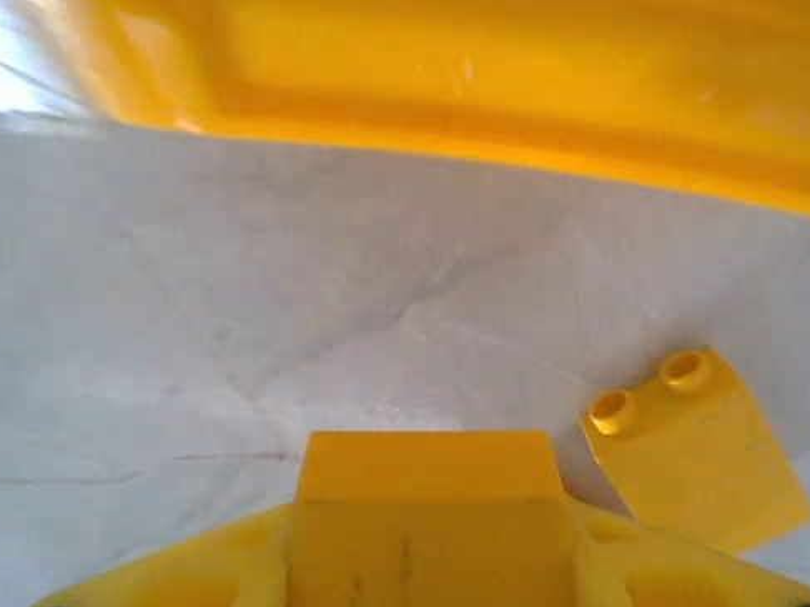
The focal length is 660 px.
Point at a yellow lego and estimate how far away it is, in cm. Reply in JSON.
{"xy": [686, 448], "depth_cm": 12.7}
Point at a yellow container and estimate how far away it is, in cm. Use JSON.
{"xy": [471, 59], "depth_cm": 8.0}
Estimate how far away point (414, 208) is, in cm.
12.5
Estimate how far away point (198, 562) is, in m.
0.072
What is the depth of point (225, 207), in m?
0.124
